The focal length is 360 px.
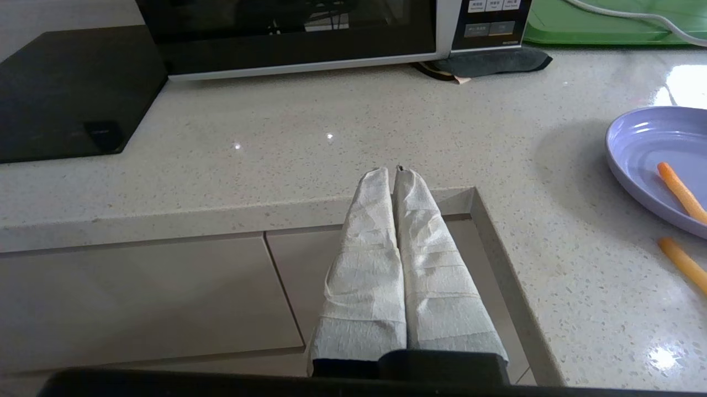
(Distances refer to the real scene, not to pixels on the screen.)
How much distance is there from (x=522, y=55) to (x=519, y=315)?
37.3 cm

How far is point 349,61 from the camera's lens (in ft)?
1.51

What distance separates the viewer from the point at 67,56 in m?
0.54

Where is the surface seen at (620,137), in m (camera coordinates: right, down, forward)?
(0.264, -0.062, 0.346)

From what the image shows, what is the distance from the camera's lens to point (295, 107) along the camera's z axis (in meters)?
0.45

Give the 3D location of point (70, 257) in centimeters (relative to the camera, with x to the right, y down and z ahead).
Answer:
(-27.1, 5.5, 33.7)

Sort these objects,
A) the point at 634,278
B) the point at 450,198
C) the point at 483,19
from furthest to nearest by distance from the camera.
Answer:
the point at 483,19 → the point at 450,198 → the point at 634,278

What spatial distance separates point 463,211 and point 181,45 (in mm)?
388

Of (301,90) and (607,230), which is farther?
(301,90)

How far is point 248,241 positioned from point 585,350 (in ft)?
0.92

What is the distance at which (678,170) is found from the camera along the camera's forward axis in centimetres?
33.3

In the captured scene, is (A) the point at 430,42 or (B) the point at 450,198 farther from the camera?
(A) the point at 430,42

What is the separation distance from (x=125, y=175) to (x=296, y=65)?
0.24 m

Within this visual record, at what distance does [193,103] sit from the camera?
45.3cm

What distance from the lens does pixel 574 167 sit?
0.33 metres

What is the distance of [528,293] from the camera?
250 millimetres

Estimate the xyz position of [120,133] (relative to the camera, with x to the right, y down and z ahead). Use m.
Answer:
(-0.264, -0.076, 0.399)

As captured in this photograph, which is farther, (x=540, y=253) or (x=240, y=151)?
(x=240, y=151)

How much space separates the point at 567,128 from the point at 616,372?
10.04 inches

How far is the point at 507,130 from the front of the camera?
1.254 feet

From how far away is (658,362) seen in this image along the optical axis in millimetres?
214

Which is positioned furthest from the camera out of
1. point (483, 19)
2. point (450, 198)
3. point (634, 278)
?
point (483, 19)

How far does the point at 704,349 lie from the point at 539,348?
9.8cm
